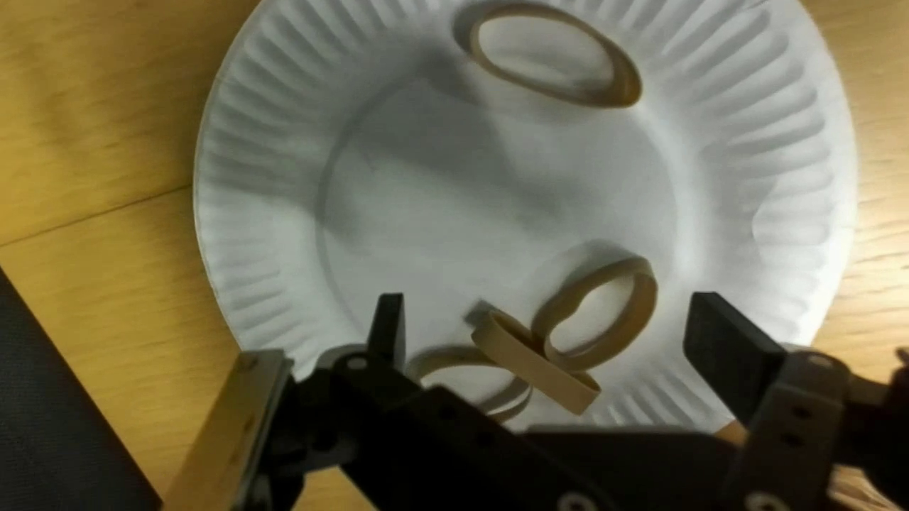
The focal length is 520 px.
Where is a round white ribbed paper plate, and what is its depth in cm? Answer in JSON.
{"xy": [405, 178], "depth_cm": 19.4}
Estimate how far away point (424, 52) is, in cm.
17.4
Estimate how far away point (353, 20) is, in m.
0.170
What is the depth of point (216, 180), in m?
0.195
